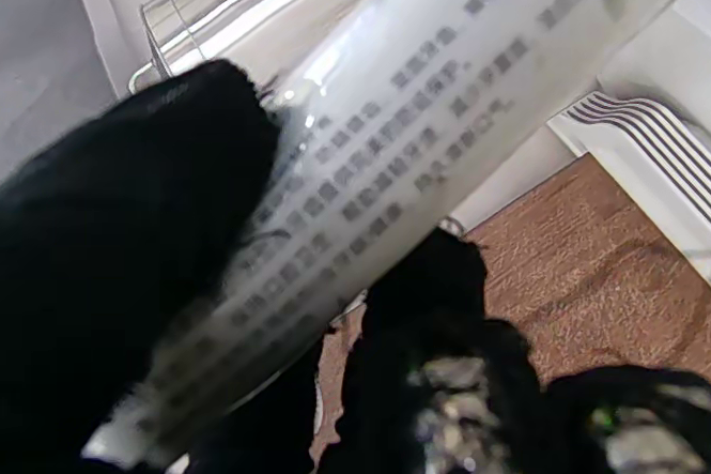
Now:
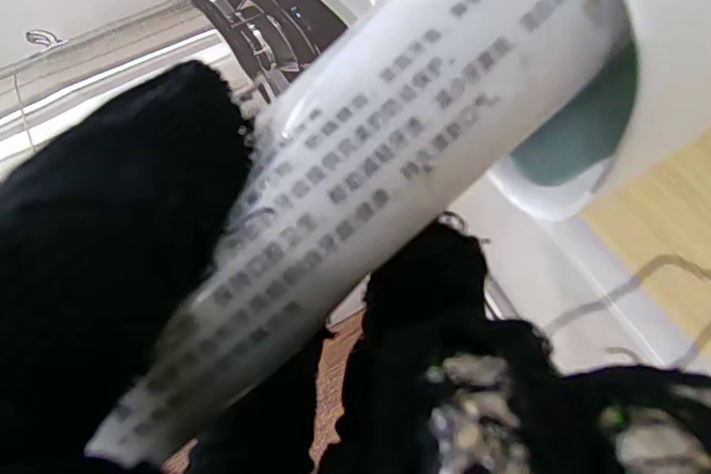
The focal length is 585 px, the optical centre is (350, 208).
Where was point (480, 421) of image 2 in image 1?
moved
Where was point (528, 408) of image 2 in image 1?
on the gripper
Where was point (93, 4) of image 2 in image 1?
out of view
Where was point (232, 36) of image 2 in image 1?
out of view
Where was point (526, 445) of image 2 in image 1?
on the gripper
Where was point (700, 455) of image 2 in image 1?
on the gripper
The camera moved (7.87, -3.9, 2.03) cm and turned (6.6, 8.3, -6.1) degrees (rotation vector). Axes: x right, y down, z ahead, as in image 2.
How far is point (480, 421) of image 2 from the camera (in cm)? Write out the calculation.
Same point in image 1: it moved, so can't triangulate
Depth by eye ≈ 6.8 cm
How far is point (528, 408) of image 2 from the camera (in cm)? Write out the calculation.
Same point in image 1: it moves with the camera, so can't triangulate
Depth by eye ≈ 7.0 cm
